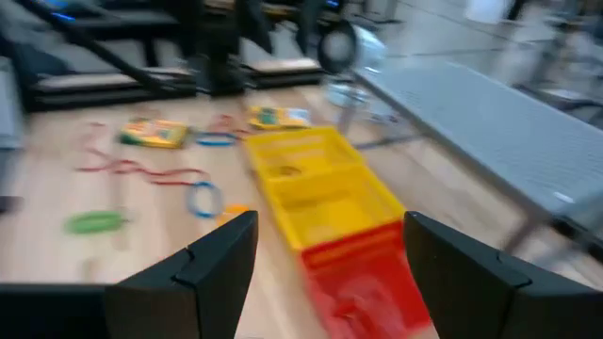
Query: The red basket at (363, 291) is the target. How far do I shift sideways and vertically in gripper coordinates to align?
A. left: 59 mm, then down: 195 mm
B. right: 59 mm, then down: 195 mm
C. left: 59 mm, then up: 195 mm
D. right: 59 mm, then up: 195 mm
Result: B. right: 59 mm, then down: 195 mm
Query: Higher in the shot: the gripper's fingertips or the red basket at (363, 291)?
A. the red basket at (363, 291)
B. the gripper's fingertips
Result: B. the gripper's fingertips
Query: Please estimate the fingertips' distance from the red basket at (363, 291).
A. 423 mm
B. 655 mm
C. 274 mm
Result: C. 274 mm
